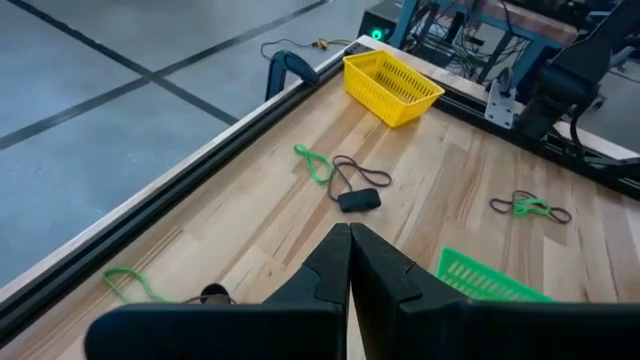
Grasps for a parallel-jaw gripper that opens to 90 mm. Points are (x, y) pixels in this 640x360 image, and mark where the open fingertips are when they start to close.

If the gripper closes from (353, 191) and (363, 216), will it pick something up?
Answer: Yes

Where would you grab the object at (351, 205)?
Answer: [[349, 189], [358, 220]]

